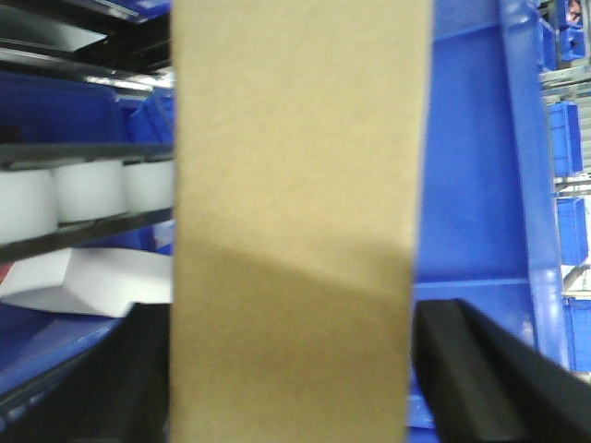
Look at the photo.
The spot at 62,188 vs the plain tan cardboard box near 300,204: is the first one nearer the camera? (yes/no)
No
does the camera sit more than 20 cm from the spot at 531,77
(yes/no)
Yes
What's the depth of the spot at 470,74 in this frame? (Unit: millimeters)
It's 249 mm away.
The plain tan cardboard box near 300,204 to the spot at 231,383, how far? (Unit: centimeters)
It comes to 3.9 cm.
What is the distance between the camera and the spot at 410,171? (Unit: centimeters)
The spot at 410,171 sits about 8.9 cm away.
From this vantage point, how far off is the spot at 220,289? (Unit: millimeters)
Its depth is about 94 mm.
